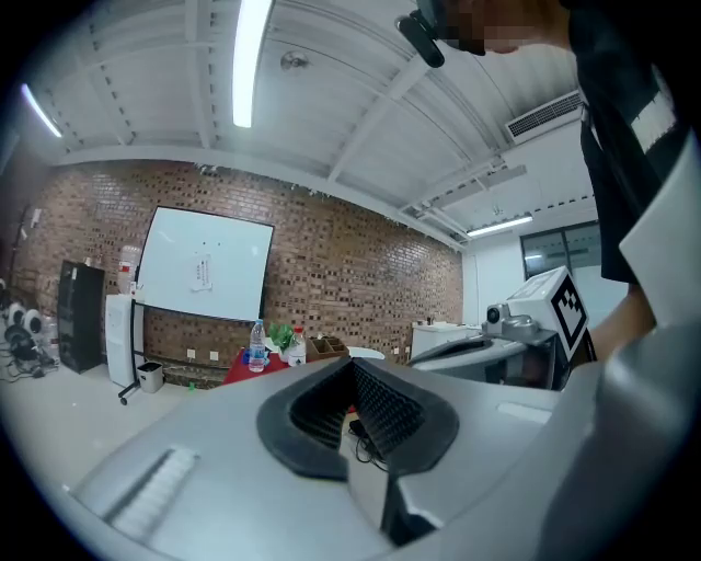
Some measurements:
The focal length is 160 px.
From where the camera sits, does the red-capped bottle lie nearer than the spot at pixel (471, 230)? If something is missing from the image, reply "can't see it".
yes
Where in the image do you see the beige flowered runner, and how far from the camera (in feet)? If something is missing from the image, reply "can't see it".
can't see it
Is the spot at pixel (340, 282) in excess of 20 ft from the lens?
no
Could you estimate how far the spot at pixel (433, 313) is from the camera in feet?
That's 9.7 ft.
